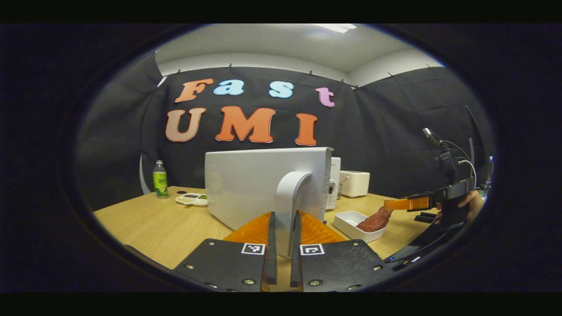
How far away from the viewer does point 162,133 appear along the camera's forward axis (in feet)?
2.397

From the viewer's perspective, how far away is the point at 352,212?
338 millimetres

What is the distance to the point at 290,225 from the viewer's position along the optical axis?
0.123m

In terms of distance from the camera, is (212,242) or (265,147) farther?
(265,147)

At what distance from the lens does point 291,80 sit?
920mm

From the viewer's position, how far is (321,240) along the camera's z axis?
0.084 metres

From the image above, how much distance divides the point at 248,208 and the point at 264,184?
6.4 cm

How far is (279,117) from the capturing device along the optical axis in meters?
0.877

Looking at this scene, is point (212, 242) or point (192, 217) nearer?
point (212, 242)

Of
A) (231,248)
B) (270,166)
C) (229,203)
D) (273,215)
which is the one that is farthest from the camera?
(229,203)

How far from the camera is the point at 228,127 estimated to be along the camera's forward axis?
832mm

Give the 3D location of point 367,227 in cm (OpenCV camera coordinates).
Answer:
(21.1, 18.5, 25.9)

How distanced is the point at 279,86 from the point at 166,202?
41.35 inches

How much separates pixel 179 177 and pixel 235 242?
0.945 m

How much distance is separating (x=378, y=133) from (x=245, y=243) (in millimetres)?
1087

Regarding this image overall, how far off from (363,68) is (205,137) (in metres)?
2.657

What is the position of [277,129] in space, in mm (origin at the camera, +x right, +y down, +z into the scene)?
(-23, -224, 868)

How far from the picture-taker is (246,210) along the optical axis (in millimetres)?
219

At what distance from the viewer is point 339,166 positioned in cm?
46.3

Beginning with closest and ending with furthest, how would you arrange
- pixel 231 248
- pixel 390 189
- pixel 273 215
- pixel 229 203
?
pixel 231 248 < pixel 273 215 < pixel 229 203 < pixel 390 189

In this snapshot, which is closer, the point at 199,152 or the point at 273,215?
the point at 273,215

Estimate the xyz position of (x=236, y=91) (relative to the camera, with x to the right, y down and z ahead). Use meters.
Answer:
(-0.320, -0.571, 0.861)

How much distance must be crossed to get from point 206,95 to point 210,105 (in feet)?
0.401
